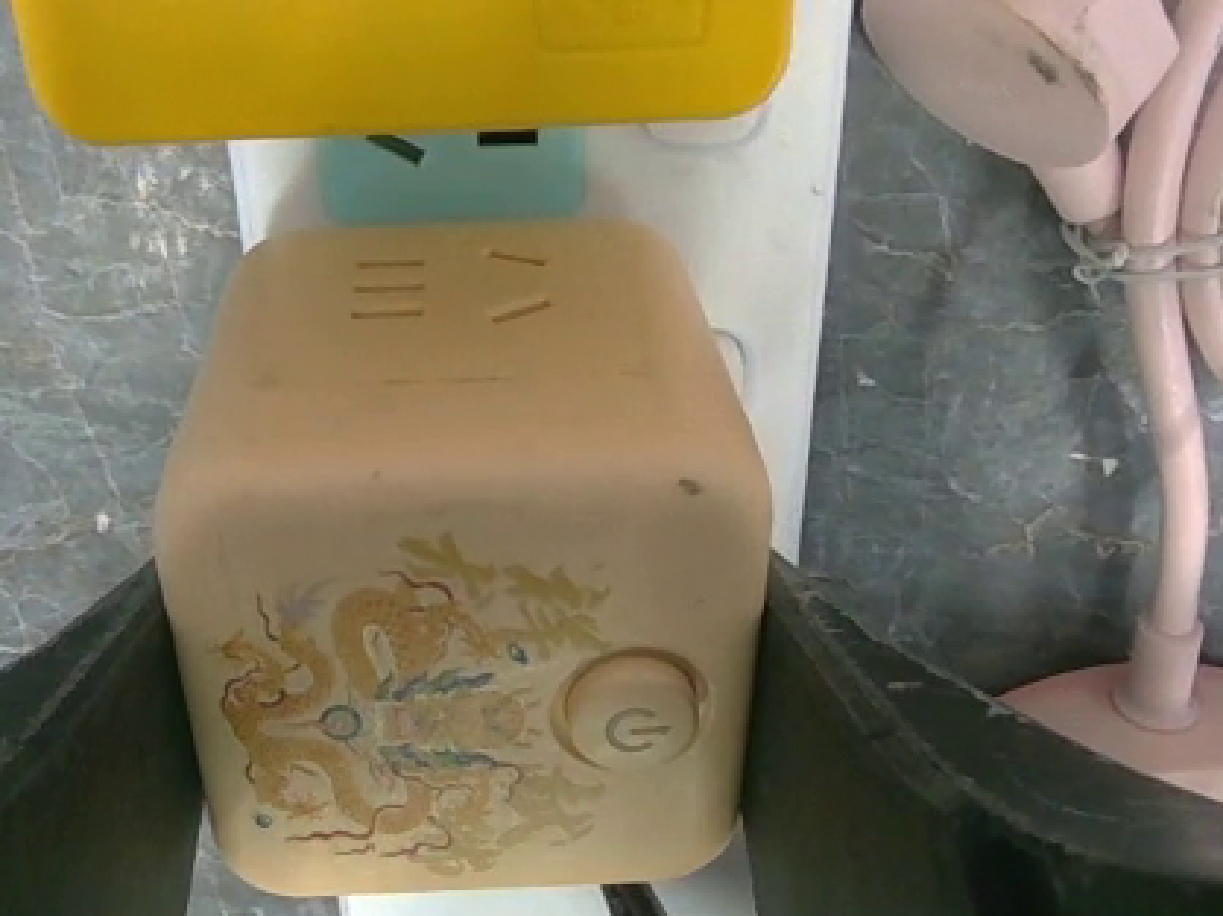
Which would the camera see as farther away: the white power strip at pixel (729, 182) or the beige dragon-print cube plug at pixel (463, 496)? the white power strip
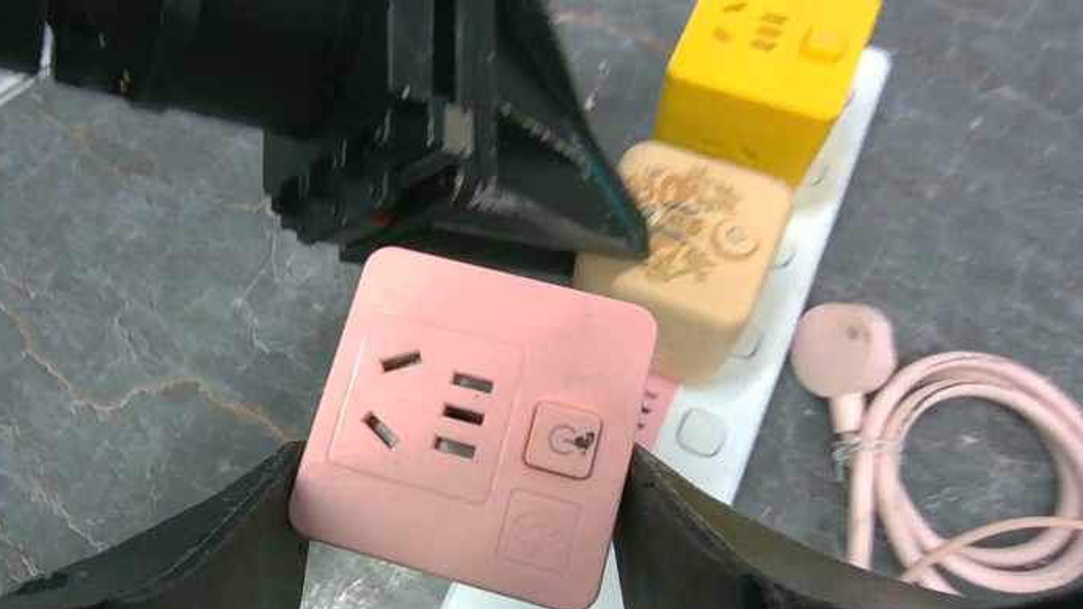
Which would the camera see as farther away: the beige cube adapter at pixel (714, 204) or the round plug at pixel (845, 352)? the round plug
